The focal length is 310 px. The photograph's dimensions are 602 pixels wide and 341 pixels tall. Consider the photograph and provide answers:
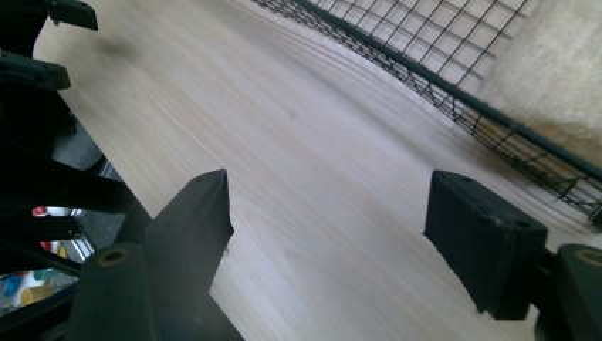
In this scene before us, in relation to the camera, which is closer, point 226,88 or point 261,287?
point 261,287

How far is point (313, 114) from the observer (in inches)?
8.70

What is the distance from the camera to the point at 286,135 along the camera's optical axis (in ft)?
0.75

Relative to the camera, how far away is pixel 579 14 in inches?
4.46

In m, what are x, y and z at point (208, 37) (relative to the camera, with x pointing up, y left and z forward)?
(0.119, 0.083, 0.275)

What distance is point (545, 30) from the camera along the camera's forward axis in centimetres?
12.0

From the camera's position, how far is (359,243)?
196mm

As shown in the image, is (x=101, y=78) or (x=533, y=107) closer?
(x=533, y=107)

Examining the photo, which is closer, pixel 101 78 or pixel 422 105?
pixel 422 105

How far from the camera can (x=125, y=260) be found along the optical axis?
0.203 feet

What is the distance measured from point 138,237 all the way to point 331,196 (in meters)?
0.39

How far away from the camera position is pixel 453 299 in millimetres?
171

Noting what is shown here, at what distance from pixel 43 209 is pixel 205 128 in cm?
144.2

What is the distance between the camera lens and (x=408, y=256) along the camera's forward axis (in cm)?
18.3

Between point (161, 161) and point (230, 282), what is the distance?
12.9 cm

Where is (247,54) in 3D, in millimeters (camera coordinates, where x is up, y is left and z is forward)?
(95, 43, 253)

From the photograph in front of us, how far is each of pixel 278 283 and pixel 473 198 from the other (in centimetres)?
16.8
